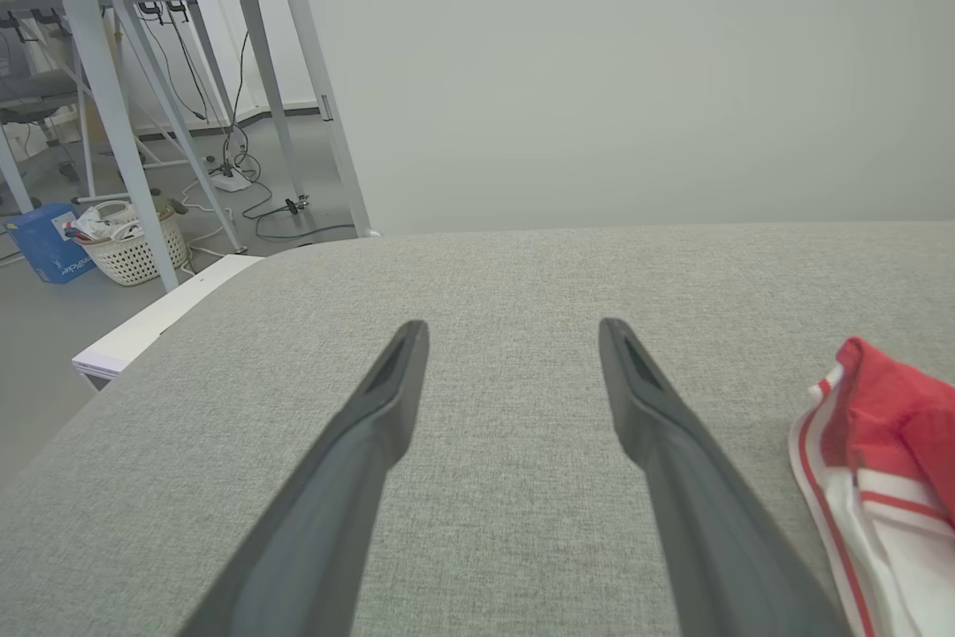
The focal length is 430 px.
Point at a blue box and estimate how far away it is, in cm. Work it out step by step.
Position in the image: (49, 242)
Opposite edges: (36, 207), (68, 281)
Size in the image = √((68 − 36)² + (281 − 207)²) = 81 px
True size ≈ 22.5 cm
Depth = focal length × true size / size in the image = 430 × 22.5 / 81 = 119.4 cm
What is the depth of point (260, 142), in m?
2.38
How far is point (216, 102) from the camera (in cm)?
228.5
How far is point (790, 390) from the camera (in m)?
0.22
